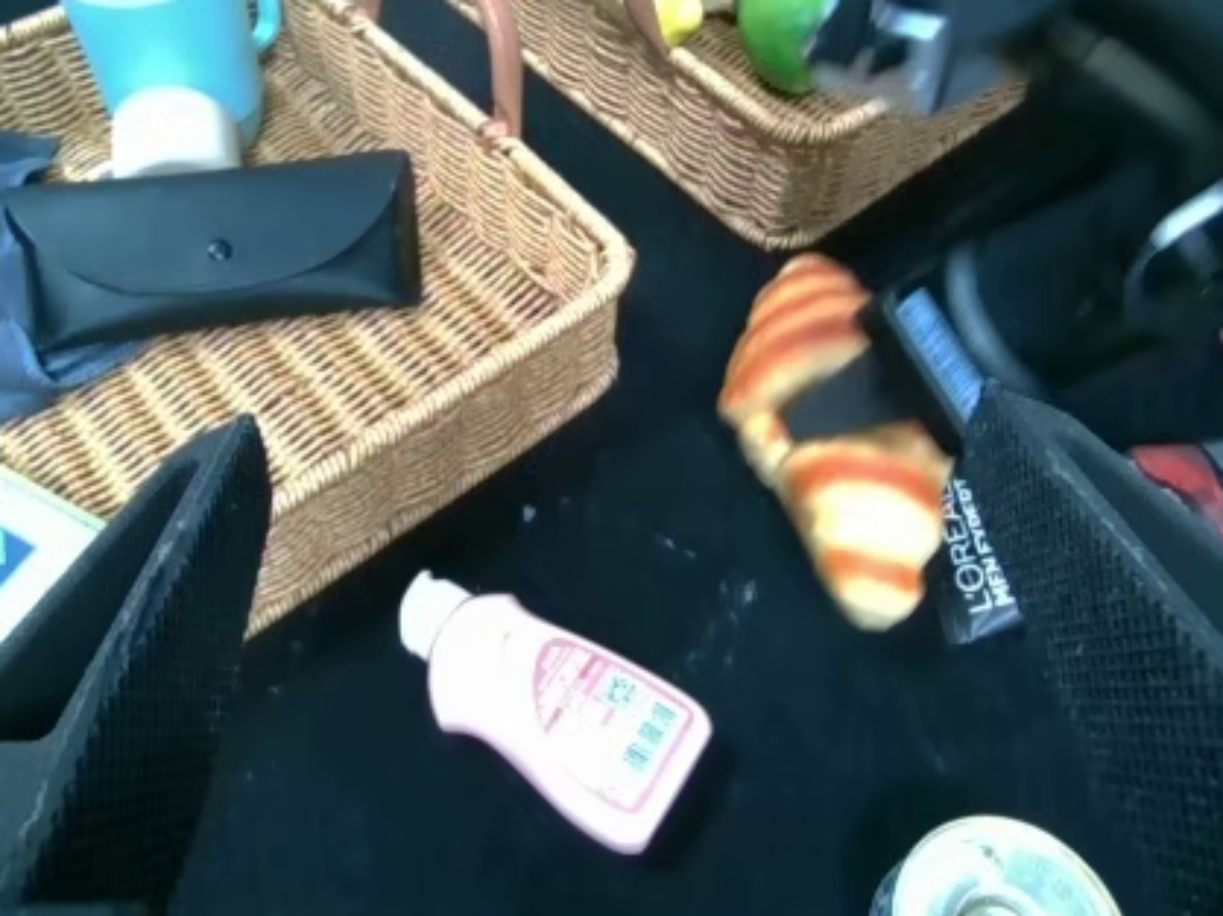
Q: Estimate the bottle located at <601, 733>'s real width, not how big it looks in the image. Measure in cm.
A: 4.5cm
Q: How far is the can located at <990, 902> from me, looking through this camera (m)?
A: 0.271m
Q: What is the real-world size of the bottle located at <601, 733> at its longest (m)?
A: 0.109m
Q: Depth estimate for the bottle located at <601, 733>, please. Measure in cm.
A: 30.1cm
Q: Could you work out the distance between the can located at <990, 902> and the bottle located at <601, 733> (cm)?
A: 12.2cm
